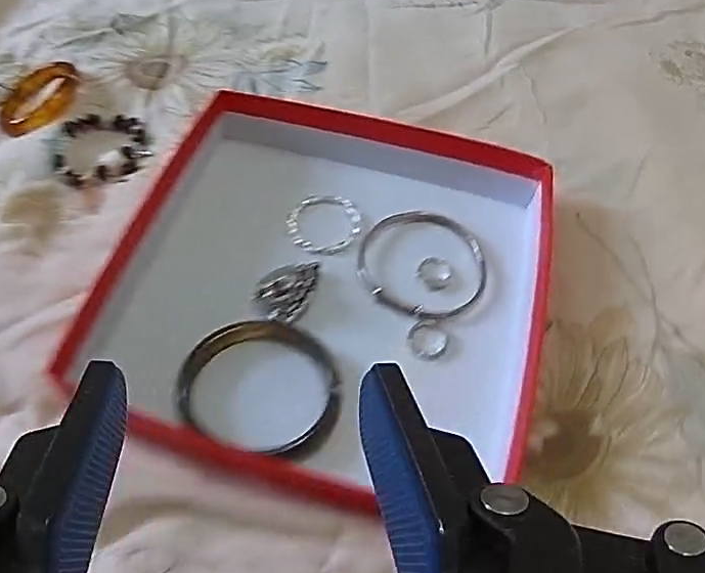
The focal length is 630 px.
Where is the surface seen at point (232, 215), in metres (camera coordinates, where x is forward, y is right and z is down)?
(0.355, -0.068, -0.041)

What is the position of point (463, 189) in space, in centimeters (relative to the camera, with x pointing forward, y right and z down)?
(37.1, 6.7, -5.6)

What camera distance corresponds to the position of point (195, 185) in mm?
366

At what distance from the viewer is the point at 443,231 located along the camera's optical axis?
14.02 inches

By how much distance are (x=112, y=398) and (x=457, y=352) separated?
0.748 ft

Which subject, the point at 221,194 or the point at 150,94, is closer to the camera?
the point at 221,194

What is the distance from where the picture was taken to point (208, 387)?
0.962 ft

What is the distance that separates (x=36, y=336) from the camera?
12.01 inches

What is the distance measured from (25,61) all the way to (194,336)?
326mm

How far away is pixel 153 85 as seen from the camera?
1.397 feet

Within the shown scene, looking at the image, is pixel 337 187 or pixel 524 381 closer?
pixel 524 381

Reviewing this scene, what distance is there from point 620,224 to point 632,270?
0.03 meters

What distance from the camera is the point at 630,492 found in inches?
10.26

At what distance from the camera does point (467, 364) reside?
310 mm

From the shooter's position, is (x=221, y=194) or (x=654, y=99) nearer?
(x=221, y=194)

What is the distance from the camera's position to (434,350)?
314mm

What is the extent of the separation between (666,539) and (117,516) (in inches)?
9.22
